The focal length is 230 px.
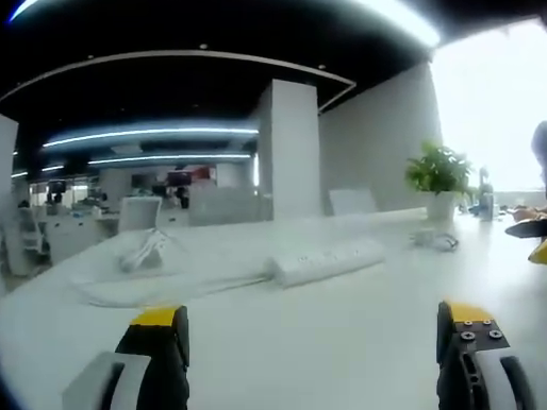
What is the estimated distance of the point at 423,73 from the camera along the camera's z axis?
1801 mm

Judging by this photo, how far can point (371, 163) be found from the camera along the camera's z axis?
2.83 m

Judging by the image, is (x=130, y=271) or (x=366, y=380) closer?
(x=366, y=380)

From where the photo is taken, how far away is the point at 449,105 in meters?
1.59

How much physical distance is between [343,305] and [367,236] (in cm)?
42.1

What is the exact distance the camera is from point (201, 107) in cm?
350.1

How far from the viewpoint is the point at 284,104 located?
276.9cm

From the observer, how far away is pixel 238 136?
4.69 m

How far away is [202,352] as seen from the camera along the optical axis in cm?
15.2

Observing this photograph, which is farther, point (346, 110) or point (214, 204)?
point (346, 110)

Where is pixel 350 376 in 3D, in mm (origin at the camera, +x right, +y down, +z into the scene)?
(47, 117, 113)

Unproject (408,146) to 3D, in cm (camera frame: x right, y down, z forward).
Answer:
(153.7, -69.7, 221.0)

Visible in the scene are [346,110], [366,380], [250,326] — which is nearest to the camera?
[366,380]

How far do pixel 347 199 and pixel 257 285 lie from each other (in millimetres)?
1339

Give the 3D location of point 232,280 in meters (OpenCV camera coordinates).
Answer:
(-0.064, 0.112, 0.321)

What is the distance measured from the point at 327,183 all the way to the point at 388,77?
2.13 metres

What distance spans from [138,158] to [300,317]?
5.04 m

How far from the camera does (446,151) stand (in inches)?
29.13

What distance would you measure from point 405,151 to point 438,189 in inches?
73.80

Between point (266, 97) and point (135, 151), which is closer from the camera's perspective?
point (266, 97)

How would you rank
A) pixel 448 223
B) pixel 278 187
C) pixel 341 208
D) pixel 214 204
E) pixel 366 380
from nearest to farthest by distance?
pixel 366 380, pixel 448 223, pixel 214 204, pixel 341 208, pixel 278 187

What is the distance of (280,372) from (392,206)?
2.82 m

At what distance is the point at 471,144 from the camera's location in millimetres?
1448
